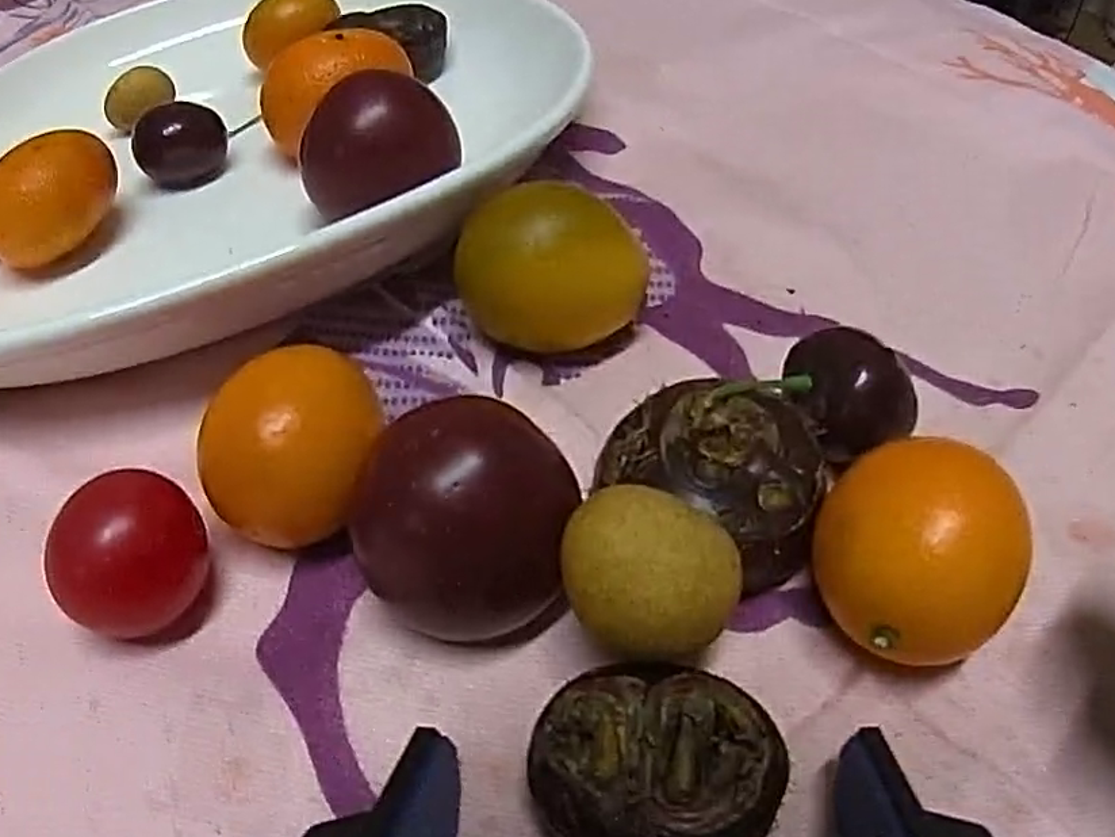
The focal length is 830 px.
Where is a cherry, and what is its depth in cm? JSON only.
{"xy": [847, 393], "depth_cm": 15.2}
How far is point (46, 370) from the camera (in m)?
0.136
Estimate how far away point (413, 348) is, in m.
0.178
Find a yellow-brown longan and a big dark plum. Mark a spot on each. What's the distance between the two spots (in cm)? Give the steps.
Yellow-brown longan: pixel (651, 573), depth ≈ 11.3 cm
Big dark plum: pixel (466, 519), depth ≈ 11.8 cm
Offset in the image plane ≈ 2.8 cm
Depth offset = 11.8 - 11.3 = 0.5 cm
Straight-line distance = √(offset in the image plane² + depth offset²) = √(2.8² + 0.5²) = 2.8 cm
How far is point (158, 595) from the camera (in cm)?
12.2
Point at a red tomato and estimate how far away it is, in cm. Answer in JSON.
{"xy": [126, 553], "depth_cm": 11.7}
